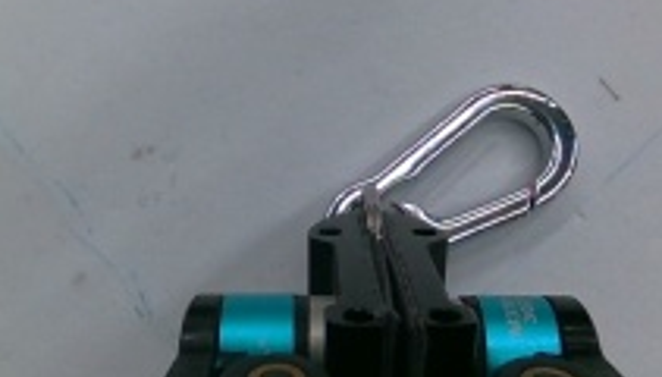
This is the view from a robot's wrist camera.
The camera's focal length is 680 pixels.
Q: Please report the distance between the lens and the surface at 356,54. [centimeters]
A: 13.1cm
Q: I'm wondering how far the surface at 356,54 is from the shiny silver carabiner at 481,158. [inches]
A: 1.2in
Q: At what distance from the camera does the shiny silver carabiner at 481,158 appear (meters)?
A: 0.128m
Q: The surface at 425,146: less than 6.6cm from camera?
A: no
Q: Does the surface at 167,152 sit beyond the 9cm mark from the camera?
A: yes
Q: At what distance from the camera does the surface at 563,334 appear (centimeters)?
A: 8.0cm
